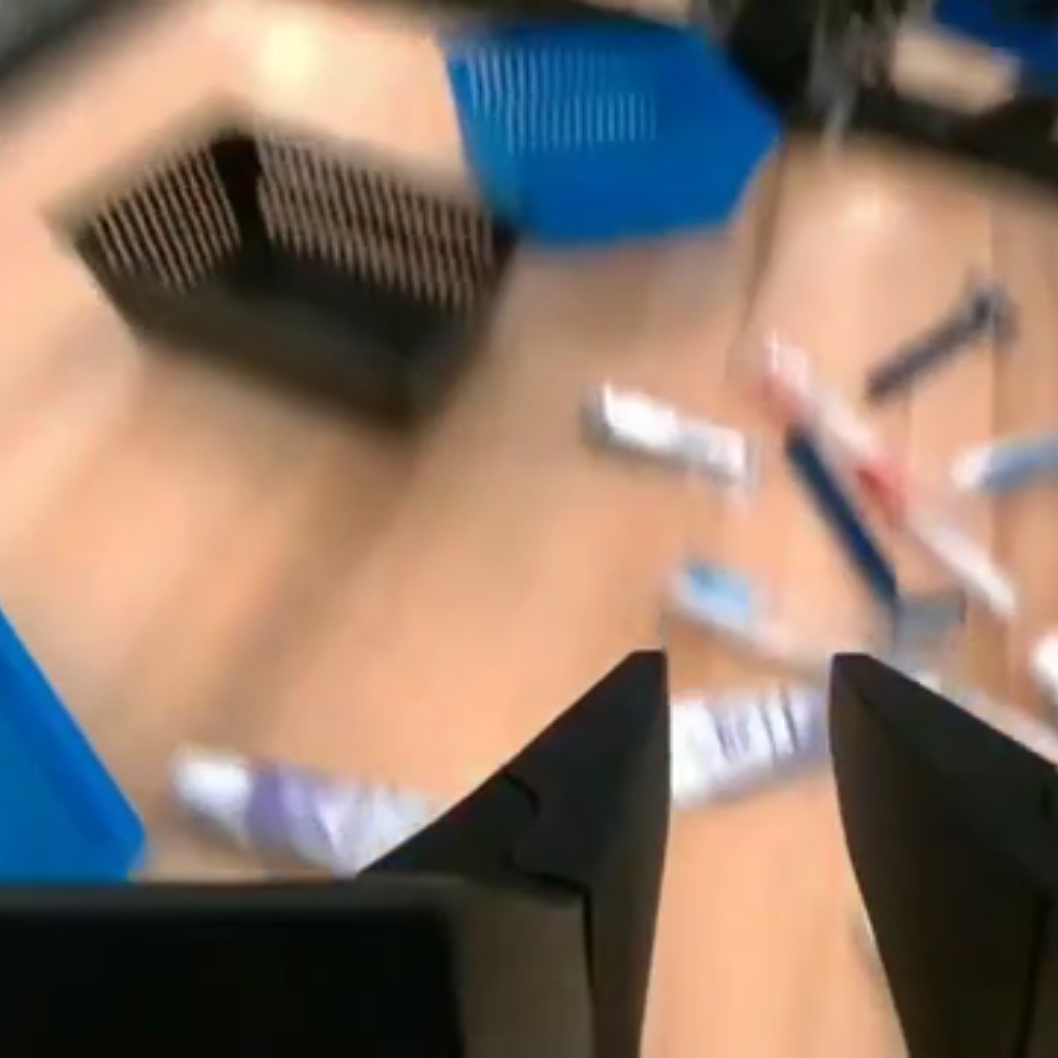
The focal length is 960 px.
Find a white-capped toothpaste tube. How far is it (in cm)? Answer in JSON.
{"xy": [292, 812], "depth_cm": 27.3}
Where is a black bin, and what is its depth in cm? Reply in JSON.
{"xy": [312, 265], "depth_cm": 44.2}
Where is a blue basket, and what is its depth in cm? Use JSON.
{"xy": [633, 163], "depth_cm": 46.1}
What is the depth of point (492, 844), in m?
0.06
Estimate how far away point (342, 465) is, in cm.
37.8
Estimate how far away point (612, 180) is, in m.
0.47
